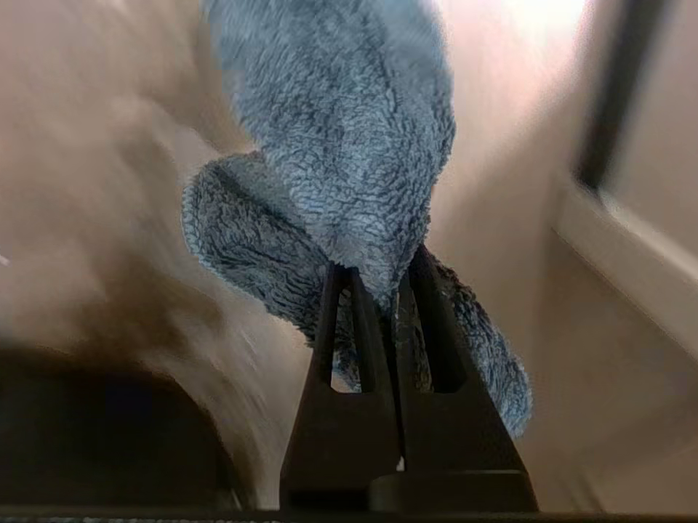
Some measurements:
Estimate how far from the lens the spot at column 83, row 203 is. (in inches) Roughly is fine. ~16 in.
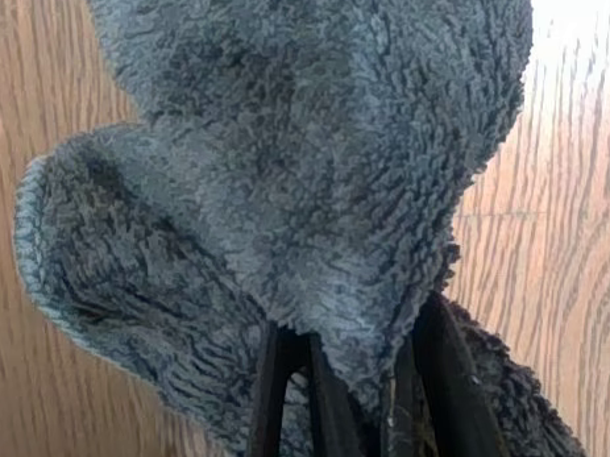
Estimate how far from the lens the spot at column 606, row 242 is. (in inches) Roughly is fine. ~19 in.
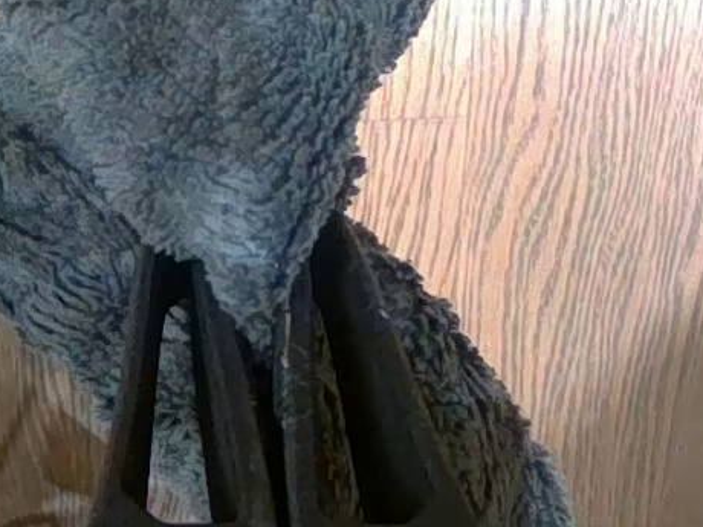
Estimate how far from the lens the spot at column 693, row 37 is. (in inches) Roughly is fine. ~19 in.
